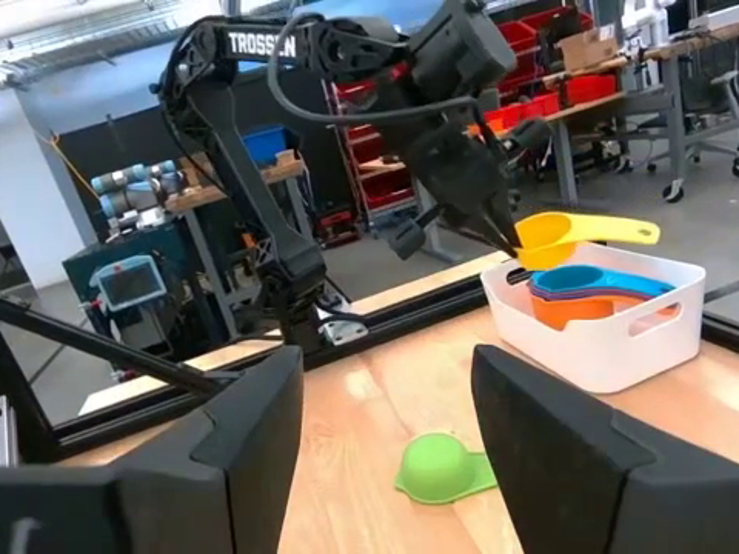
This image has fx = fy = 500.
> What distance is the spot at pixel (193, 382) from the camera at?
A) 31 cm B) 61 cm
B
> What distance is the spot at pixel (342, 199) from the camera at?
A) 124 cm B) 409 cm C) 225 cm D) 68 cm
B
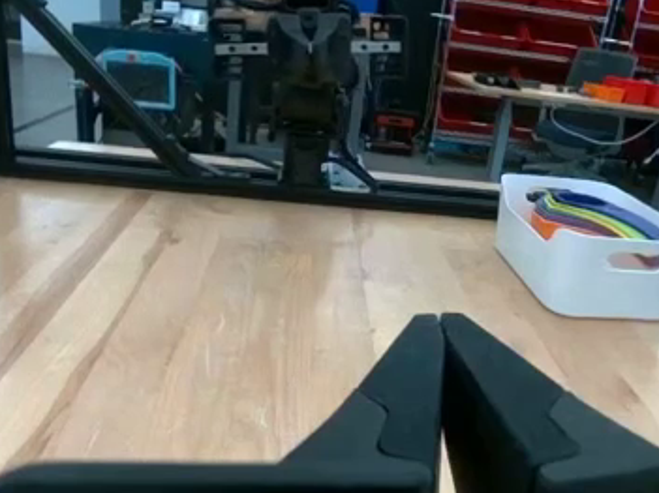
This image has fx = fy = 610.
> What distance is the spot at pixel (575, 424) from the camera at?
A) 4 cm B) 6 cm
B
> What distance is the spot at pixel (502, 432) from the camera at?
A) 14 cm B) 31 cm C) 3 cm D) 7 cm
D
